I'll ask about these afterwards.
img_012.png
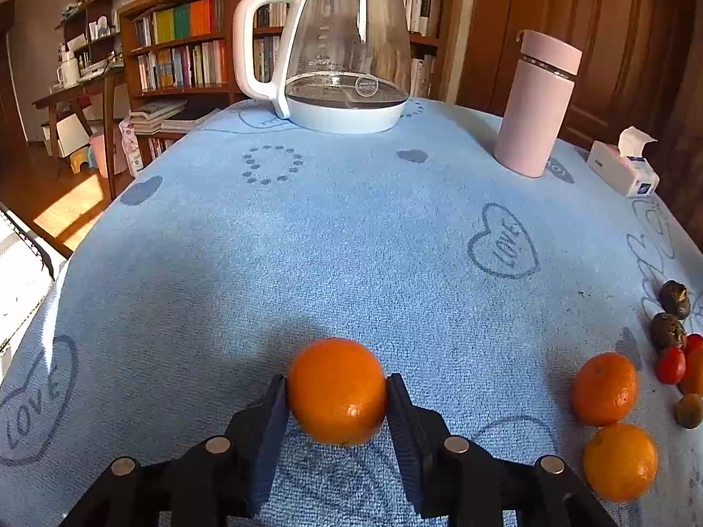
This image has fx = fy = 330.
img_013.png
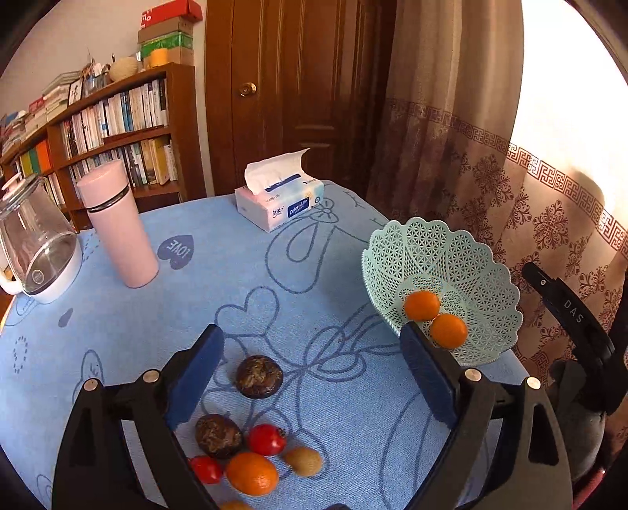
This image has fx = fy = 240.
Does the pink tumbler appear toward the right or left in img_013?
left
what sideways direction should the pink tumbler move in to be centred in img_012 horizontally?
left
